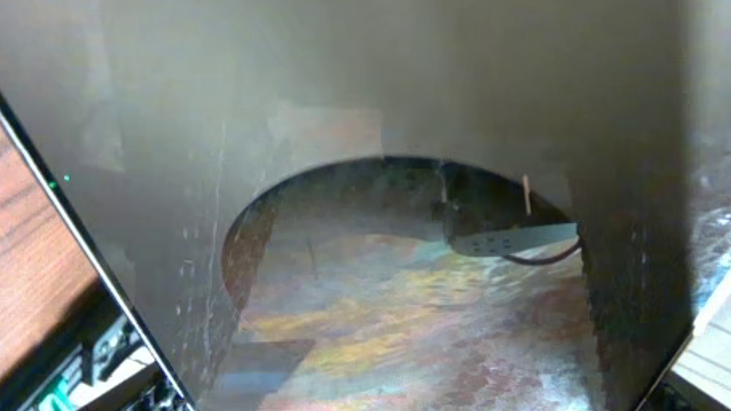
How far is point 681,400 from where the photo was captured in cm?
7.3

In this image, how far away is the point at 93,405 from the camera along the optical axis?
2.98 inches

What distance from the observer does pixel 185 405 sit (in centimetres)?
9.3

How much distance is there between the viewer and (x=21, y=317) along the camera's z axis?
33.0 centimetres

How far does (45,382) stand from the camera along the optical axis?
0.36 meters

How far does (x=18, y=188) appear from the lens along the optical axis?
0.27 metres

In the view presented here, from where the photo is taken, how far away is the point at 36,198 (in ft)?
0.94

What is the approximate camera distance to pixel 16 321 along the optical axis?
1.081ft
